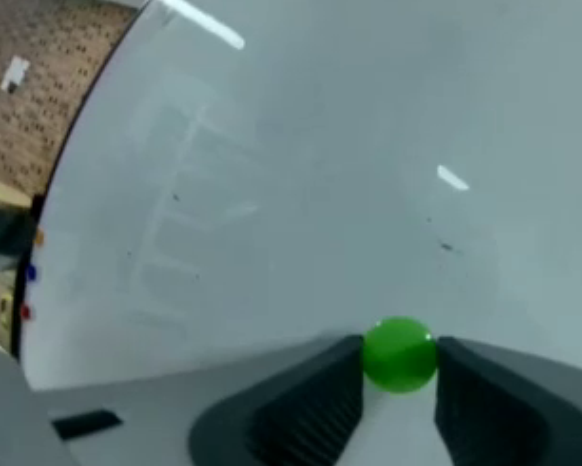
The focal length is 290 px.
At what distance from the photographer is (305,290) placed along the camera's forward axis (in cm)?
15.7

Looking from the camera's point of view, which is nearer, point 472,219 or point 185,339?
point 472,219

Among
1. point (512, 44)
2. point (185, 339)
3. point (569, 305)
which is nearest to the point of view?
point (569, 305)

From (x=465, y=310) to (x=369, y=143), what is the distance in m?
0.101

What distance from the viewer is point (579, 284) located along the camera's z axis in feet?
0.269

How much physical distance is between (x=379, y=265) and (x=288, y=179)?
76 millimetres

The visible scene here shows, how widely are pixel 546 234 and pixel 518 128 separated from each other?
5.7cm

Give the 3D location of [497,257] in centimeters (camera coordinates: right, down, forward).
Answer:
(8.9, 1.4, 10.5)

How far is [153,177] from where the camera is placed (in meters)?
0.259

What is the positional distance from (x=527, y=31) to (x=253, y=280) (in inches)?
8.90

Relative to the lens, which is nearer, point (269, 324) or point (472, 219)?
point (472, 219)

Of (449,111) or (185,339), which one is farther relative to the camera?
(185,339)

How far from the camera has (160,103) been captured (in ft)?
0.936

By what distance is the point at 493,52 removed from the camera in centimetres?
11.4

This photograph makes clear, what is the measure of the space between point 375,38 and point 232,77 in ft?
0.408

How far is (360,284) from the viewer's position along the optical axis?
14.0cm

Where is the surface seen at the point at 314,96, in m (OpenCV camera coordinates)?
(0.011, -0.089, 0.177)

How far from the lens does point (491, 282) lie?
0.105 meters

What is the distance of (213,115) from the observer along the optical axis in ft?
0.751

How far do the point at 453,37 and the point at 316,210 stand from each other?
13.7 centimetres

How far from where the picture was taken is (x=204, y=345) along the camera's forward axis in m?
0.192

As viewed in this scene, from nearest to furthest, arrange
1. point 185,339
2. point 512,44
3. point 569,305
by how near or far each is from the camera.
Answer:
point 569,305 → point 512,44 → point 185,339

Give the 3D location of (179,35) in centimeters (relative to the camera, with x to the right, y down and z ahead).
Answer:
(-15.2, -22.7, 31.3)
